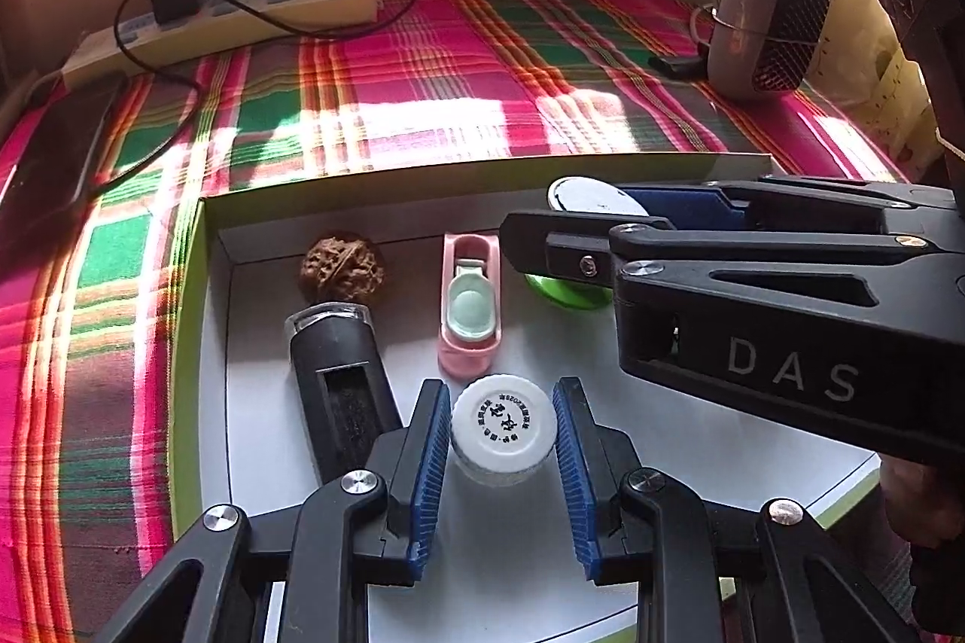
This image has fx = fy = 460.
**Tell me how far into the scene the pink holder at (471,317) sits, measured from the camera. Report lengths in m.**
approx. 0.132 metres

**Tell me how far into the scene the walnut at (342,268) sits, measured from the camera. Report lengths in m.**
approx. 0.132 metres

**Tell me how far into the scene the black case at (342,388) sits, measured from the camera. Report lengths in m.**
approx. 0.112 metres

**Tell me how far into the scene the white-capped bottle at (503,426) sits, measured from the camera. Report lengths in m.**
approx. 0.113 metres

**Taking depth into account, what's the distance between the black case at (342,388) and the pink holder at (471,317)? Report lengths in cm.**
approx. 4.2 centimetres

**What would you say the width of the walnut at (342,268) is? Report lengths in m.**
approx. 0.027 metres

